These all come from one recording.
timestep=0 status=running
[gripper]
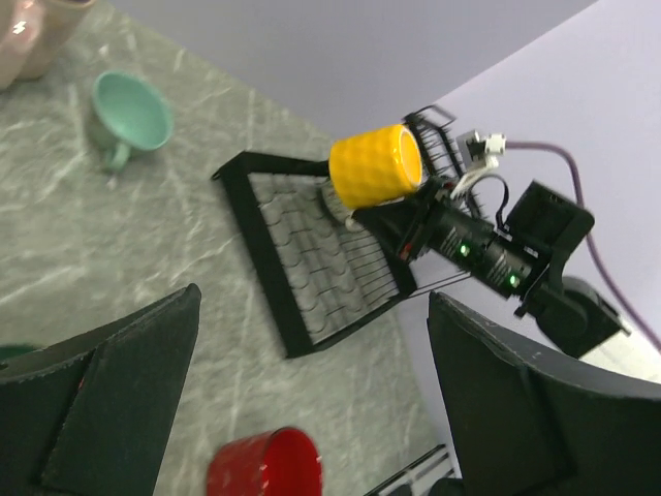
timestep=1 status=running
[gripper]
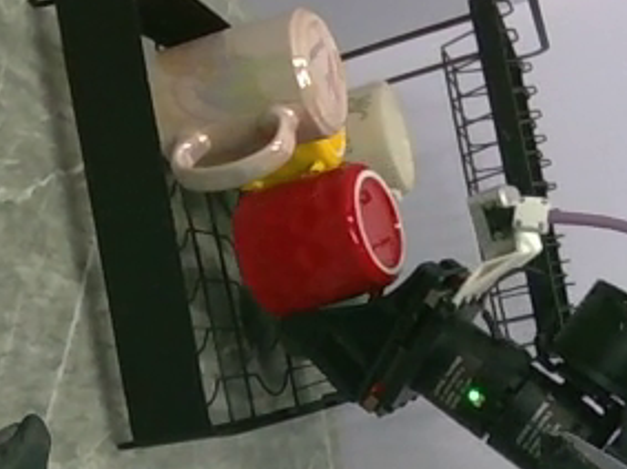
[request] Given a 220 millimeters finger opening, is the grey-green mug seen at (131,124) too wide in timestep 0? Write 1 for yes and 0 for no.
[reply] 0
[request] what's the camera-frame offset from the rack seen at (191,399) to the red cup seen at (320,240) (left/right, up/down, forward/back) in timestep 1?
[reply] Right by 70 millimeters; up by 95 millimeters; forward by 66 millimeters
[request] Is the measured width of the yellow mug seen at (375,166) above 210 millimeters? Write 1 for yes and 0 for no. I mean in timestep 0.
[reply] 0
